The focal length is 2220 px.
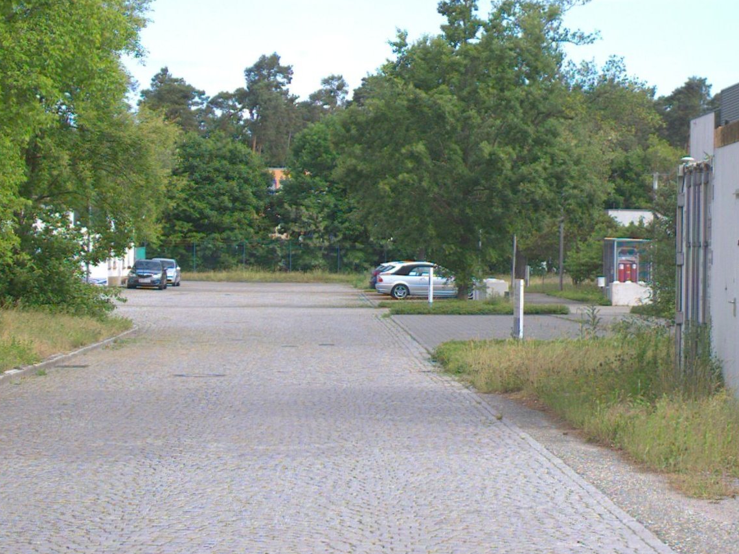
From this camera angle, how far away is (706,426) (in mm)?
17725

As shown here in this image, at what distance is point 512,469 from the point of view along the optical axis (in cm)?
1652

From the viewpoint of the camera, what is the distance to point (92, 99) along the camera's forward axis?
38860 mm

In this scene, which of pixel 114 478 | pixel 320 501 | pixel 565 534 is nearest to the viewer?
pixel 565 534

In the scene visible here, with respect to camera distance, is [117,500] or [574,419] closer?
[117,500]

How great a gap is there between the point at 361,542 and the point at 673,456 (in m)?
5.38

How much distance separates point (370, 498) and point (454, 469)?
7.13ft

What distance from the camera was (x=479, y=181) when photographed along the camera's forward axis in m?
73.5

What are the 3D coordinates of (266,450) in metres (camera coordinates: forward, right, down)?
(18.13, -0.84, 1.41)

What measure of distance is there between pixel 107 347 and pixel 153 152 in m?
8.14

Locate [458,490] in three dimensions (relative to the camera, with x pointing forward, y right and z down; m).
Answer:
(14.85, 0.59, 1.42)

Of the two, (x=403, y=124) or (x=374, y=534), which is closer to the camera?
(x=374, y=534)

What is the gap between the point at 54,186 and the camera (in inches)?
1755

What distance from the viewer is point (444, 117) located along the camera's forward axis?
72932 millimetres

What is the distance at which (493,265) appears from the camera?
243 ft

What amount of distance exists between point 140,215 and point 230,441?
29045mm

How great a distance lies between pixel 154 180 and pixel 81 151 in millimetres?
2838

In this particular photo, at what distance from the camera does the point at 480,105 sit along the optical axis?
239 ft

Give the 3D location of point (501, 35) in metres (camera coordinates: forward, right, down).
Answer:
(77.50, 4.61, -8.40)

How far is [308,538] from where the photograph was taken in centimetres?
1225

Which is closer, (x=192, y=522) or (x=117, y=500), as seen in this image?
(x=192, y=522)

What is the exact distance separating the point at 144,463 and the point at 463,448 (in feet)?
9.55

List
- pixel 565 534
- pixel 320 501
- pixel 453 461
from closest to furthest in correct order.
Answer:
pixel 565 534 → pixel 320 501 → pixel 453 461
